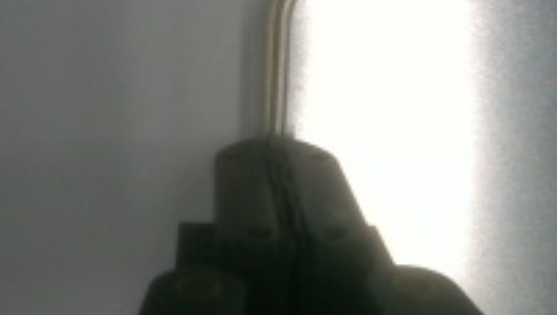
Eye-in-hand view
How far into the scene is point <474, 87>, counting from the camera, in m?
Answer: approx. 0.117 m
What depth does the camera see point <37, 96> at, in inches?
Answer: approx. 4.2 in
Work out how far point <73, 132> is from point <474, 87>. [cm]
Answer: approx. 7.5 cm
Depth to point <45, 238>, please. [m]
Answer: approx. 0.111 m
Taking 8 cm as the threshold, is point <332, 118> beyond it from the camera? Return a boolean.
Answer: true
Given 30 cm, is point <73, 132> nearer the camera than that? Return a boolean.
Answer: true
